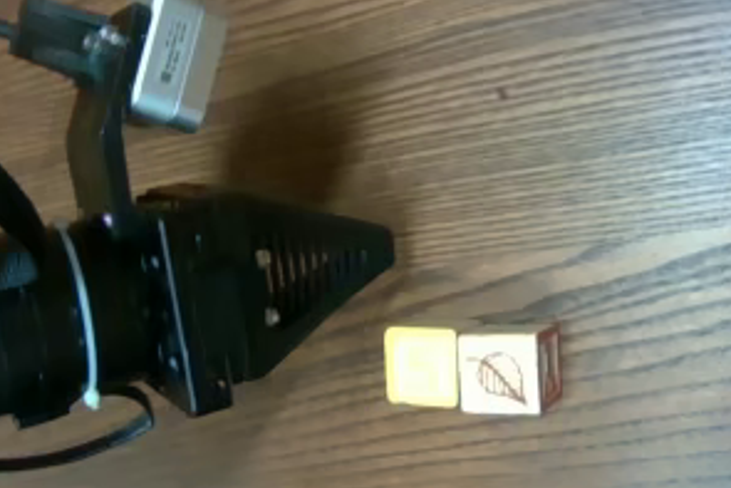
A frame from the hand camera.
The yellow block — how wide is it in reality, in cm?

Close to 2.8 cm.

